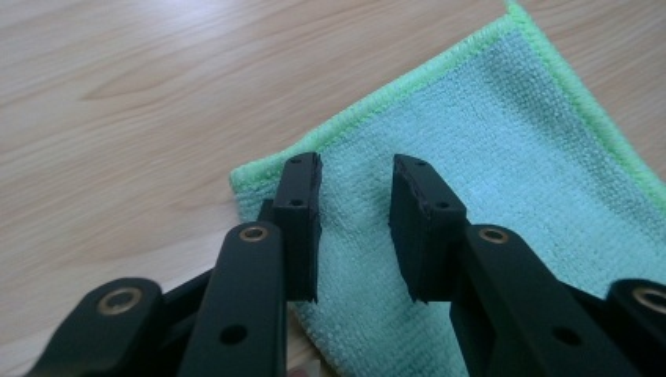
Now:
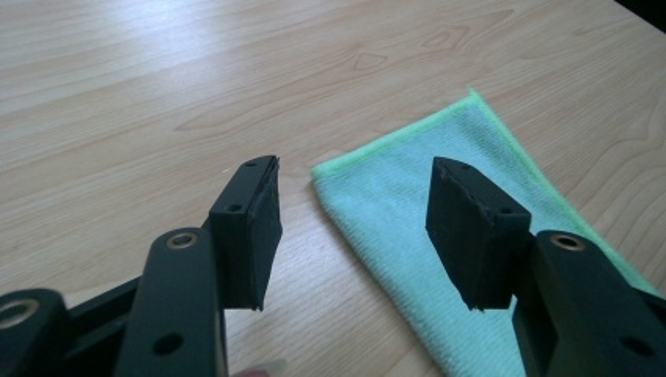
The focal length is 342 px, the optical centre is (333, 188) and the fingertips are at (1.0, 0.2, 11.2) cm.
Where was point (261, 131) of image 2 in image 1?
[217, 94]
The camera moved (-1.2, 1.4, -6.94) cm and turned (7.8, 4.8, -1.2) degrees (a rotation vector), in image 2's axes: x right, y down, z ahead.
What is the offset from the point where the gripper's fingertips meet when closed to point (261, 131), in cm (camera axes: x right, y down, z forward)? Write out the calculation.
Same point in image 1: (217, 94)
Lens distortion: small
Without the rotation = (217, 94) rotated by (-7.8, -4.8, 1.2) degrees = (189, 138)
Parallax in x = 189 − 261 = -72 px
Pixels from centre = 189 − 333 = -144 px
Depth = (focal length × move right − pixels from centre × move ahead) ÷ parallax = (342 × (-1.2) − (-144) × (-6.94)) ÷ (-72) = (-410.4 − 999.36) ÷ (-72) = -1409.76 ÷ (-72) = 19.6 cm
Right of the camera = (x − centre x) × depth ÷ focal length = (261 − 333) × 19.6 ÷ 342 = -4.1 cm
Down from the camera = (y − centre y) × depth ÷ focal length = (131 − 188) × 19.6 ÷ 342 = -3.3 cm
From the fingertips = (right, down, depth) − fingertips = (-4.1, -3.3, 19.6) − (1.0, 0.2, 11.2) = (-5.1, -3.5, 8.4) cm
Between the fingers? no
